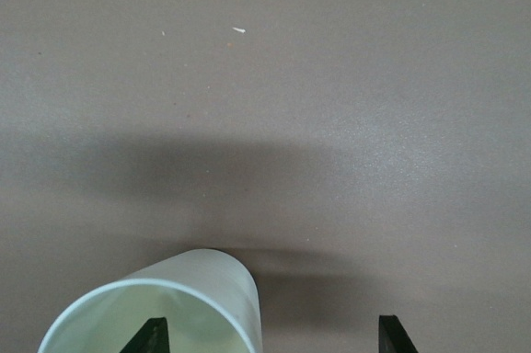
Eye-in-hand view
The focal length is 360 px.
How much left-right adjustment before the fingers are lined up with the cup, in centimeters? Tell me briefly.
Just about 2.0cm left.
